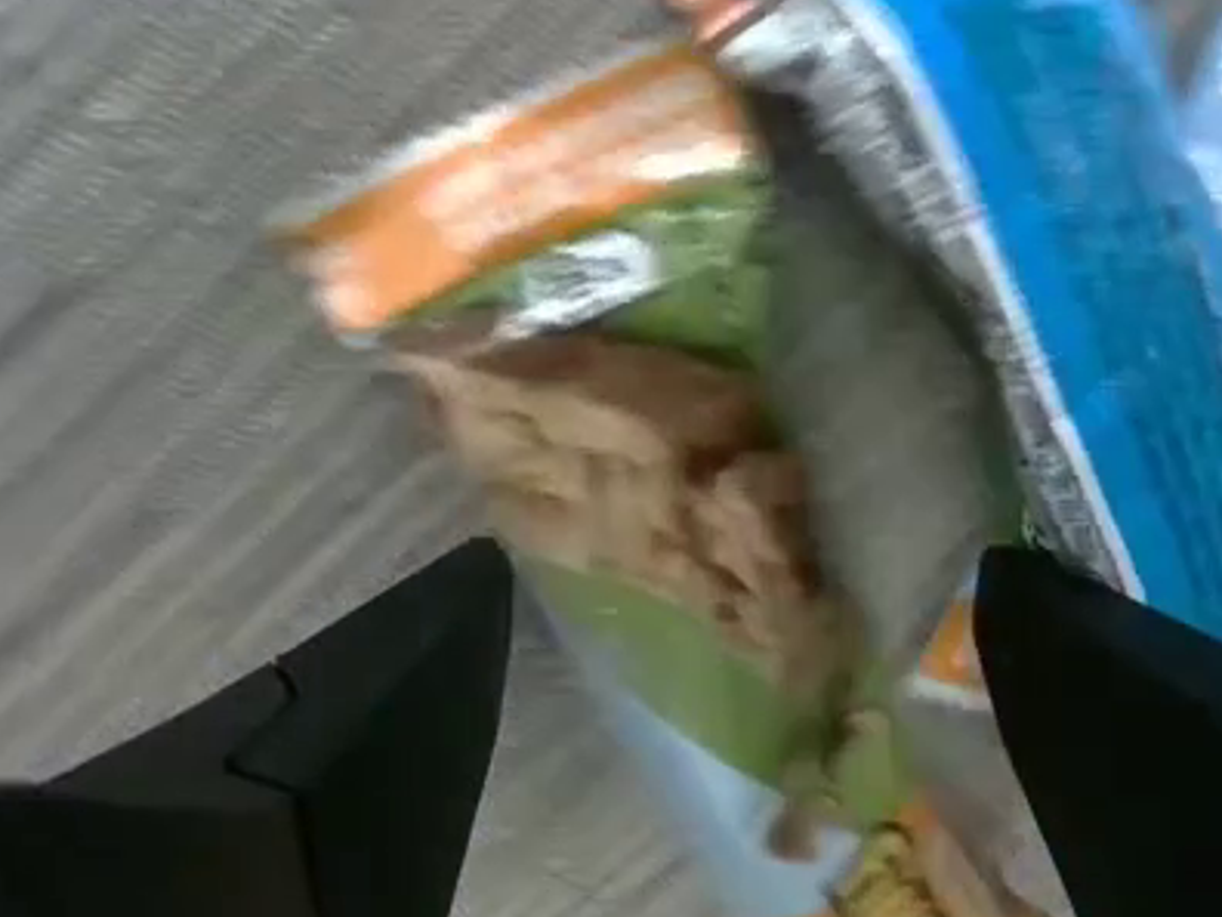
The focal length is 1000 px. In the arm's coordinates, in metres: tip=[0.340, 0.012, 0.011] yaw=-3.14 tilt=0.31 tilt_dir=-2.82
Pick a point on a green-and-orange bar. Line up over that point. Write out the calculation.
Green-and-orange bar: at (668, 477)
Going straight down, the gripper lands at: (765, 595)
Offset right in the image ≈ -0.014 m
Offset up in the image ≈ 0.018 m
Image right, in the arm's axes = (cos(yaw), sin(yaw)) = (cos(-3.14), sin(-3.14)) = (-1.000, -0.002)
Image up, in the arm's axes = (-sin(yaw), cos(yaw)) = (0.002, -1.000)
Move = offset right × image right + offset up × image up = -0.014 × (-1.000, -0.002) + 0.018 × (0.002, -1.000) = (0.014, -0.018) m
Goal = tip + move = (0.340, 0.012) + (0.014, -0.018) = (0.354, -0.006) m
Distance to move = √(0.014² + (-0.018)²) = 0.023 m
Lined up to begin with (within 0.02 m)? 0.023 ≥ 0.02, so no
